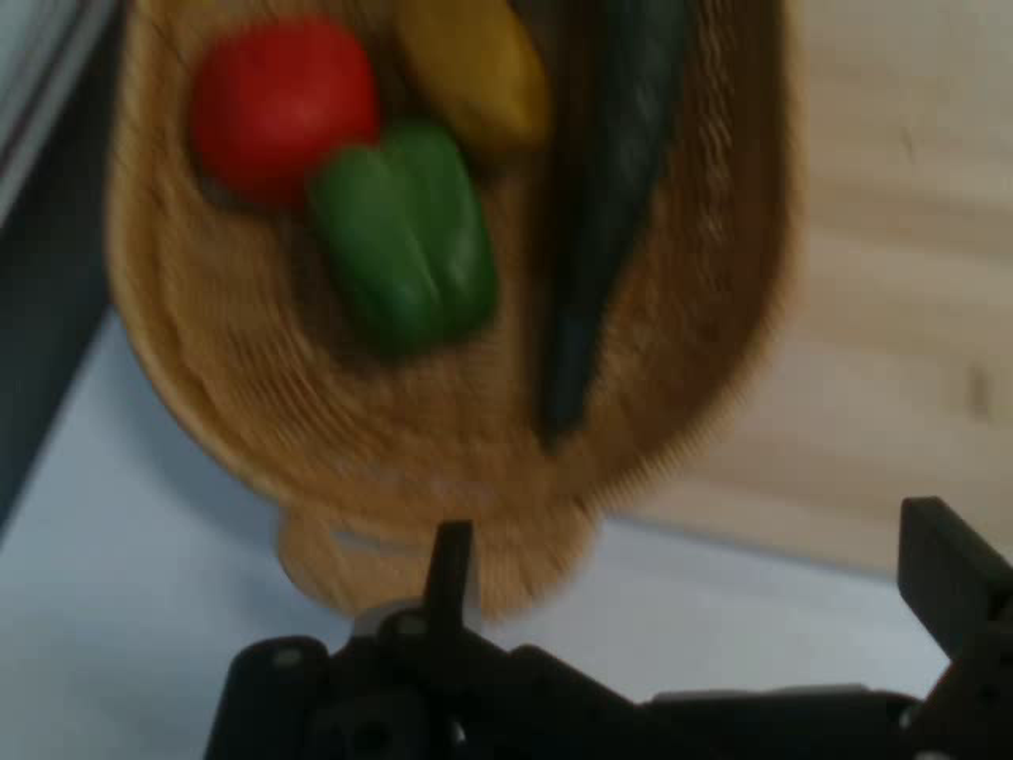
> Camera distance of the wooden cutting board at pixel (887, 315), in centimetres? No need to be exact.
around 41 cm
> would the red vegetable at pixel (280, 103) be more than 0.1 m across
no
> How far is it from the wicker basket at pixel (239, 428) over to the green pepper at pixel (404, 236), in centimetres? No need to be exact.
around 10 cm
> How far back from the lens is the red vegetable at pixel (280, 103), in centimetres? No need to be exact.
around 37 cm
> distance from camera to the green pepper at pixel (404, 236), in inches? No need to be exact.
around 14 in
